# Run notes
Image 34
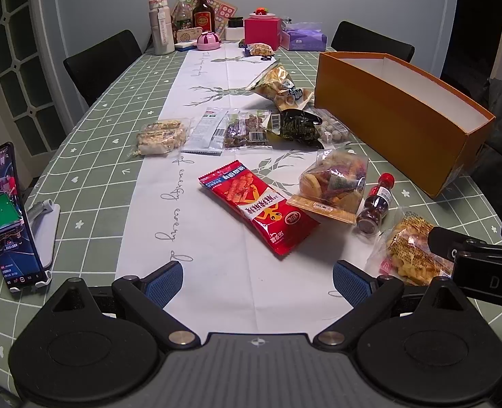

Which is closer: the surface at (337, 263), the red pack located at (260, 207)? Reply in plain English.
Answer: The nearer to the camera, of the surface at (337, 263) and the red pack located at (260, 207), is the surface at (337, 263).
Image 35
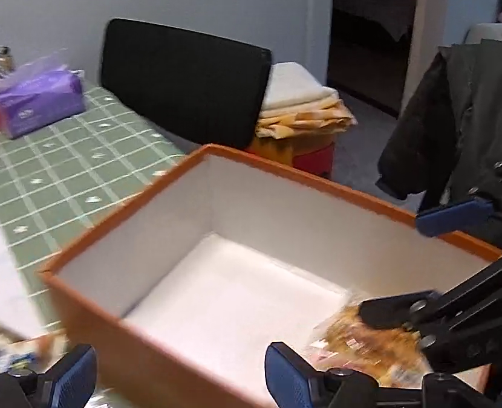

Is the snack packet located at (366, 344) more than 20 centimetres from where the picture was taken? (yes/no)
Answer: Yes.
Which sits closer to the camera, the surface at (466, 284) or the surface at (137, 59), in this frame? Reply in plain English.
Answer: Between the surface at (466, 284) and the surface at (137, 59), the one closer to the camera is the surface at (466, 284).
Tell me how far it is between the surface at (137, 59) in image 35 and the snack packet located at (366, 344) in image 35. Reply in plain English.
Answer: The snack packet located at (366, 344) in image 35 lies at a distance from the surface at (137, 59) in image 35 of about 67.1 centimetres.
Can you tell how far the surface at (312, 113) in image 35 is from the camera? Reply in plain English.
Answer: The surface at (312, 113) in image 35 has a depth from the camera of 102.0 centimetres.
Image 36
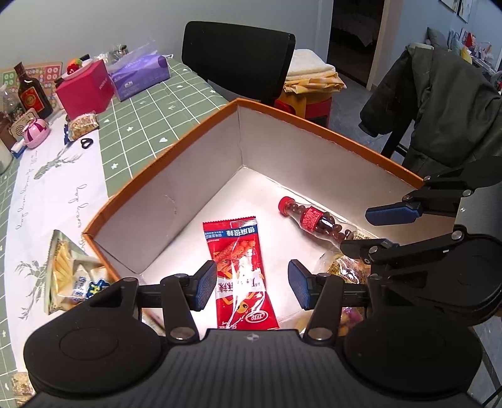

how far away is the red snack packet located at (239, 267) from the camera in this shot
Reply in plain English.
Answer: In this image, the depth of the red snack packet located at (239, 267) is roughly 24.1 centimetres.
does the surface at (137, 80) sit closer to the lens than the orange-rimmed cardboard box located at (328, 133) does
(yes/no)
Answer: No.
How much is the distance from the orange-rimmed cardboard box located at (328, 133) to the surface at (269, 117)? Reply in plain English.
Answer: As the crow flies, the orange-rimmed cardboard box located at (328, 133) to the surface at (269, 117) is 6.7 centimetres.
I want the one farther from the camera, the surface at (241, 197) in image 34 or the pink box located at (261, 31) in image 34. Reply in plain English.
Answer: Comparing the surface at (241, 197) in image 34 with the pink box located at (261, 31) in image 34, the object at greater depth is the pink box located at (261, 31) in image 34.
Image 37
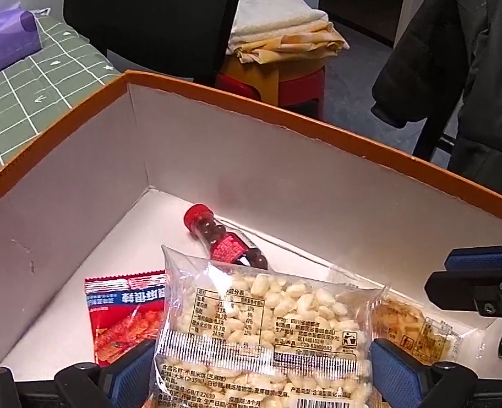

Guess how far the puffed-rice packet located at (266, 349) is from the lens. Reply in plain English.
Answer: The distance from the camera to the puffed-rice packet located at (266, 349) is 13.1 centimetres.
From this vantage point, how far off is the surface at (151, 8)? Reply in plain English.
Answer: The surface at (151, 8) is at a depth of 54.2 centimetres.
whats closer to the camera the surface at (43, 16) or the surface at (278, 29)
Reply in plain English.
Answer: From the camera's viewpoint, the closer of the surface at (43, 16) and the surface at (278, 29) is the surface at (43, 16).
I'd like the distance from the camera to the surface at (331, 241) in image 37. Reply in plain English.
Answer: Measured from the camera, the surface at (331, 241) in image 37 is 27.0 centimetres away.
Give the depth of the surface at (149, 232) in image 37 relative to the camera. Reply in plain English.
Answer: As far as I can tell, the surface at (149, 232) in image 37 is 30.6 centimetres from the camera.
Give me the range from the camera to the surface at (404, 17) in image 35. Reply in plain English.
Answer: Measured from the camera, the surface at (404, 17) in image 35 is 295.7 centimetres away.
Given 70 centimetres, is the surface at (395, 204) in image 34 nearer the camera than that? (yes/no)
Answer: Yes.
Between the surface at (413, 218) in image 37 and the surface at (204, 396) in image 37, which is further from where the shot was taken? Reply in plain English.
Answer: When the surface at (204, 396) in image 37 and the surface at (413, 218) in image 37 are compared by camera distance, the farther is the surface at (413, 218) in image 37.
